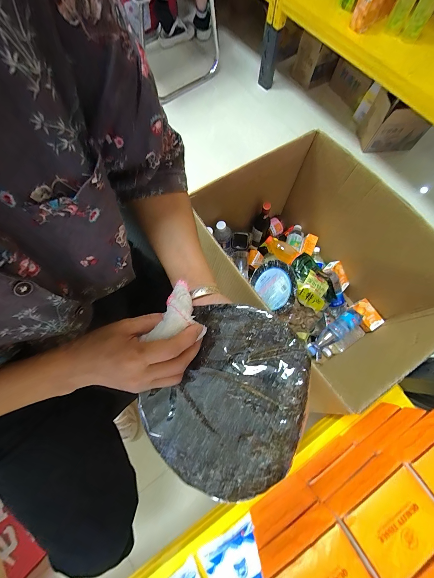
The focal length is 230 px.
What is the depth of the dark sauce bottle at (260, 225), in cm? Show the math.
Endpoints: (266, 202), (255, 247)
Real size ≈ 18.4 cm
Size in pixels = √((266 − 255)² + (247 − 202)²) = 46 px
Distance = focal length × real size ÷ size in pixels = 230 × 18.4 ÷ 46 = 92.0 cm
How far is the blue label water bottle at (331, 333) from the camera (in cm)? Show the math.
Endpoints: (309, 352), (359, 313)
Real size ≈ 23.5 cm
Size in pixels = √((359 − 309)² + (352 − 313)²) = 63 px
Distance = focal length × real size ÷ size in pixels = 230 × 23.5 ÷ 63 = 85.8 cm
